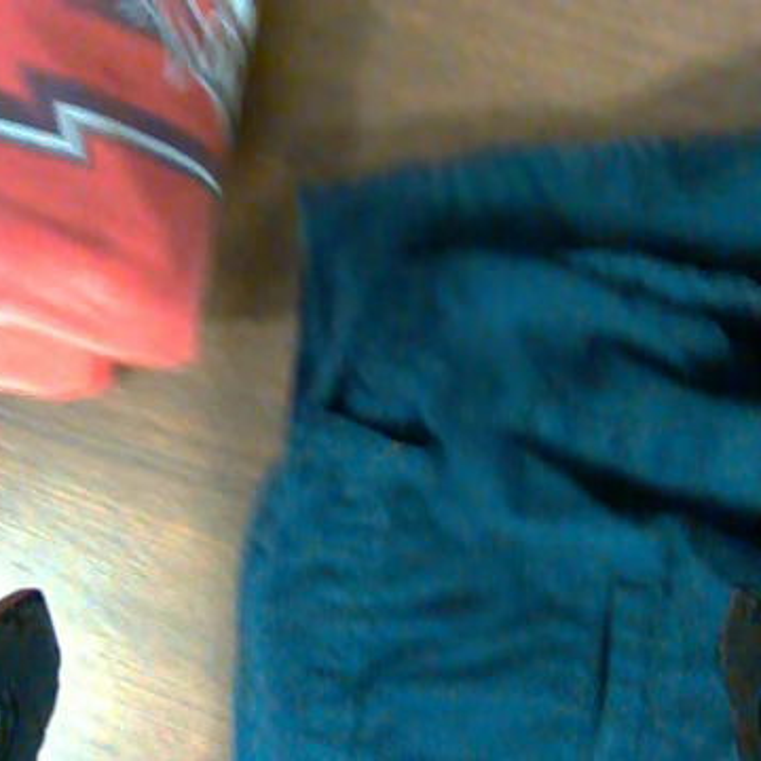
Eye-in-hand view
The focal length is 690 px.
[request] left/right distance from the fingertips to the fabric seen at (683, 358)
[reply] Right 79 mm
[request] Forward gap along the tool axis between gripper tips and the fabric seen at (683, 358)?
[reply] Approximately 98 mm
